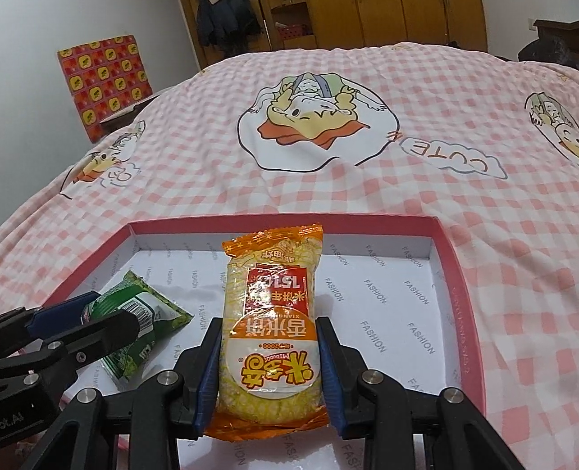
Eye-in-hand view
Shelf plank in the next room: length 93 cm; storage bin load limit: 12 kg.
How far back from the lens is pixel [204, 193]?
12.8 inches
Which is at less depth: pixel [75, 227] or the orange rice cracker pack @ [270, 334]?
the orange rice cracker pack @ [270, 334]
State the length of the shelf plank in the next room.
The shelf plank is 93 cm long.
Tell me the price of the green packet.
Can't tell from the photo.
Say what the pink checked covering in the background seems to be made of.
It seems to be made of fabric.
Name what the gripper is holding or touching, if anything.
An orange and yellow snack packet.
